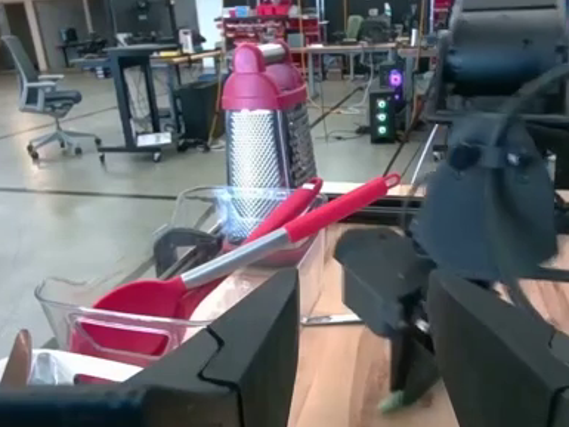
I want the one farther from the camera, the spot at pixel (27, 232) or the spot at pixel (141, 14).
The spot at pixel (141, 14) is farther.
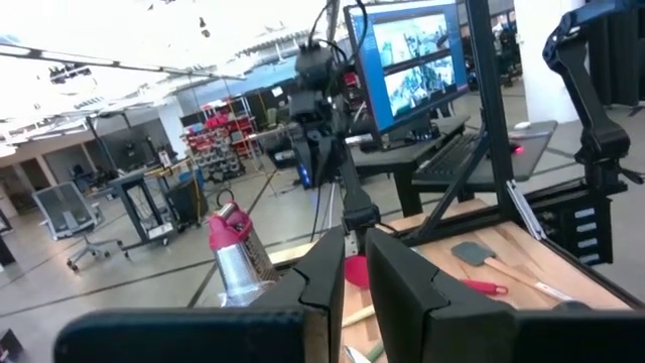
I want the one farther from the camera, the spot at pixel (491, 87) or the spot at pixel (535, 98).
The spot at pixel (535, 98) is farther.
